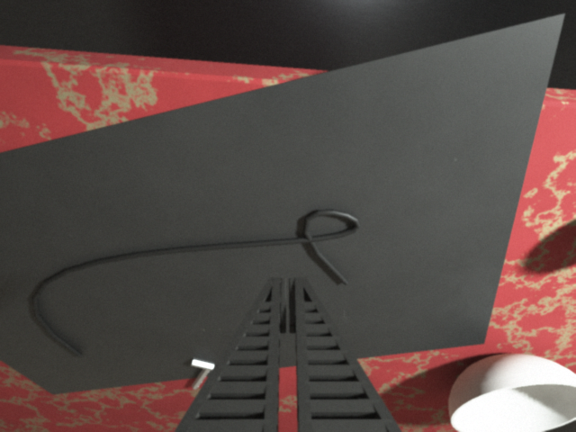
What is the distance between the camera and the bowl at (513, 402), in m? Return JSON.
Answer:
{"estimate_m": 0.336}
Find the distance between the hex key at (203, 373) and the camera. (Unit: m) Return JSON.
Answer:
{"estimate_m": 0.320}
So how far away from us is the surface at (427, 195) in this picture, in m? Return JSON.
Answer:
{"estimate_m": 0.197}
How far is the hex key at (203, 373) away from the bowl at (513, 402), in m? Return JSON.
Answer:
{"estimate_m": 0.318}
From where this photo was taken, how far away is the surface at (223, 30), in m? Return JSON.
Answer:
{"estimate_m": 0.936}
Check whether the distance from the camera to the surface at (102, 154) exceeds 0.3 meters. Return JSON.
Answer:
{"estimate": false}
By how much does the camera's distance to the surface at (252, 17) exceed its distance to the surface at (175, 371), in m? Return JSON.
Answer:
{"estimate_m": 0.586}
